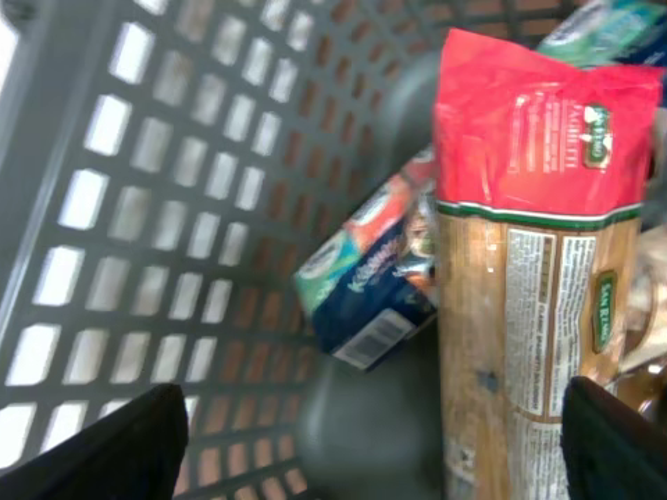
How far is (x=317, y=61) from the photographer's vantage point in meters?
0.30

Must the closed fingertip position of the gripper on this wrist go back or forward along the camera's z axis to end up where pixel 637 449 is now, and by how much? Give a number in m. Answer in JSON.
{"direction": "back", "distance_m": 0.029}

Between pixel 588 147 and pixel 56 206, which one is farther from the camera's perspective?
pixel 56 206

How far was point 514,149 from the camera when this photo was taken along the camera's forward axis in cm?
15.5

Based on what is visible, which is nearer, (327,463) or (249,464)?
(249,464)

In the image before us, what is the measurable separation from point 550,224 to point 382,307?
0.12 meters

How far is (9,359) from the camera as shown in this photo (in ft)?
0.64

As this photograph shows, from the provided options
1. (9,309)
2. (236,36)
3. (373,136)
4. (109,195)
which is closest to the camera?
(9,309)

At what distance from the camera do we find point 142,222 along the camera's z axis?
236 millimetres

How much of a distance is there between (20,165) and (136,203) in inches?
2.00

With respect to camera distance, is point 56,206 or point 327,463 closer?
point 56,206

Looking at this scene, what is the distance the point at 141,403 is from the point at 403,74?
0.33 m

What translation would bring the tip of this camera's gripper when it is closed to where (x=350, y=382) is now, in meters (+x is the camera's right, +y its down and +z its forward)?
(0.010, 0.067, 0.246)

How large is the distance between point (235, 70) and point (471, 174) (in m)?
0.16

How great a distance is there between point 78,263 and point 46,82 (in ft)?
0.26

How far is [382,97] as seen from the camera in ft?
1.15

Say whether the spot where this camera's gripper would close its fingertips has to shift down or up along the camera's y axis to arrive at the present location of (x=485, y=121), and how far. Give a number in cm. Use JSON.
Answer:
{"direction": "up", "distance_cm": 8.0}

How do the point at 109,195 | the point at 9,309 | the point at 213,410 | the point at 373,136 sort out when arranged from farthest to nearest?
the point at 373,136 → the point at 213,410 → the point at 109,195 → the point at 9,309

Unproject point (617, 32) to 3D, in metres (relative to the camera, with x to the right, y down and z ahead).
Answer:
(0.153, -0.117, 0.233)

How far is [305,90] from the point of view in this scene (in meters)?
0.30

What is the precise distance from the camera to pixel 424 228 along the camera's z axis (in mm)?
213

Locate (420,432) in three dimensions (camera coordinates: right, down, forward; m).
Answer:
(0.062, 0.129, 0.316)

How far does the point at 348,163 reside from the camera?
339 mm

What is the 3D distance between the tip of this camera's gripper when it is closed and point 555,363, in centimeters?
9.7

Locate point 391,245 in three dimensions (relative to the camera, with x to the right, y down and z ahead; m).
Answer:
(0.033, -0.003, 0.259)

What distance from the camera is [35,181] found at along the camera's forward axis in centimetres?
19.9

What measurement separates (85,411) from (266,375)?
11.6cm
